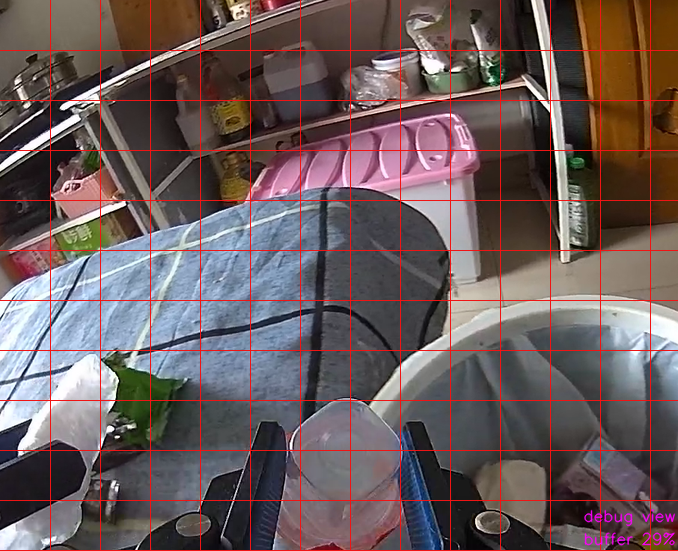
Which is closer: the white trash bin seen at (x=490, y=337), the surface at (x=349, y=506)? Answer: Of the two, the white trash bin seen at (x=490, y=337) and the surface at (x=349, y=506), the one nearest the camera is the surface at (x=349, y=506).
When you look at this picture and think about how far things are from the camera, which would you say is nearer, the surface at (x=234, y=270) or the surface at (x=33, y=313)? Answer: Of the surface at (x=234, y=270) and the surface at (x=33, y=313), the camera is closer to the surface at (x=234, y=270).
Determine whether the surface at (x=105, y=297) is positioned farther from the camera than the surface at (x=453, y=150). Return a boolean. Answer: false
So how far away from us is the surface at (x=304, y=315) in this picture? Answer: The range from the camera to the surface at (x=304, y=315) is 0.321 m.
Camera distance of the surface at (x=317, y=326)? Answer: By my estimate, the surface at (x=317, y=326) is 0.309 m from the camera.
